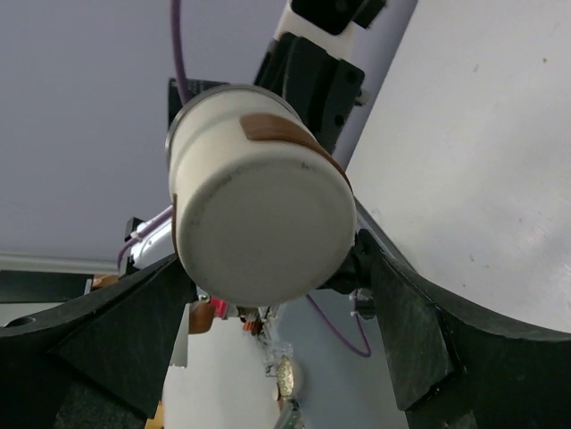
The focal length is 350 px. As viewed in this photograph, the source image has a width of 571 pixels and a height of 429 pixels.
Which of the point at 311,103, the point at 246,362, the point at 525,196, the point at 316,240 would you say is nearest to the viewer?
the point at 316,240

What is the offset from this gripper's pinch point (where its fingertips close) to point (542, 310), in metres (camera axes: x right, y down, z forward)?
(0.290, 0.093, 0.248)

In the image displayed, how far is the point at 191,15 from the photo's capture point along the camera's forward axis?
2.012ft

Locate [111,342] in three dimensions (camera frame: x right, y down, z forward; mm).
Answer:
(-44, 31, 84)

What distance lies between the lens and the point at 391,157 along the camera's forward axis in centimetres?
68.7

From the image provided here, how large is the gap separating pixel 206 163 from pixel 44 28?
0.66 metres

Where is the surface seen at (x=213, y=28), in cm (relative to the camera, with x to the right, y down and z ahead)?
(-14.3, -33.4, 63.3)

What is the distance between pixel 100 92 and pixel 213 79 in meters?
0.21

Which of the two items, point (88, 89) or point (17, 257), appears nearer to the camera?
point (88, 89)

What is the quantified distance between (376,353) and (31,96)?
77.7 cm

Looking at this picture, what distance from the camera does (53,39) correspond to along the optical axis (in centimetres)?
58.0

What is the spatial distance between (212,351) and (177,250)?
4.720 ft

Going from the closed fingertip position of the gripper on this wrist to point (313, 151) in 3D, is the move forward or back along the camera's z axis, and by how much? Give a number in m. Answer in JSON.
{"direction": "back", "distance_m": 0.031}

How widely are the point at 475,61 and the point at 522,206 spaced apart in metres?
0.24

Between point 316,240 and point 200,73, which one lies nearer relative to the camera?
point 316,240

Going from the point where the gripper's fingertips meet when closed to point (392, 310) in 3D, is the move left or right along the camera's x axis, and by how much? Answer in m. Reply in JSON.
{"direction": "right", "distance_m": 0.038}

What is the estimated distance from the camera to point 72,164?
27.65 inches

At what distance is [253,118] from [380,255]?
7.1cm

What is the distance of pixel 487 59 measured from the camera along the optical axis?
50.9 cm

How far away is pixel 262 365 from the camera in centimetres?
107.4

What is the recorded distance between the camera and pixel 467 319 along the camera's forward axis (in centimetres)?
7.5

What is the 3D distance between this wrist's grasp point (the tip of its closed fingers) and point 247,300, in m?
0.02

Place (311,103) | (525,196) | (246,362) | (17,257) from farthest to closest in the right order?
(246,362) → (17,257) → (525,196) → (311,103)

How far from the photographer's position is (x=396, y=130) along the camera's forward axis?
0.68 m

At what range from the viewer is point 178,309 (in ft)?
0.43

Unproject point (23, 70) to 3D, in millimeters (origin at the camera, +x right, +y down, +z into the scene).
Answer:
(-461, -244, 595)
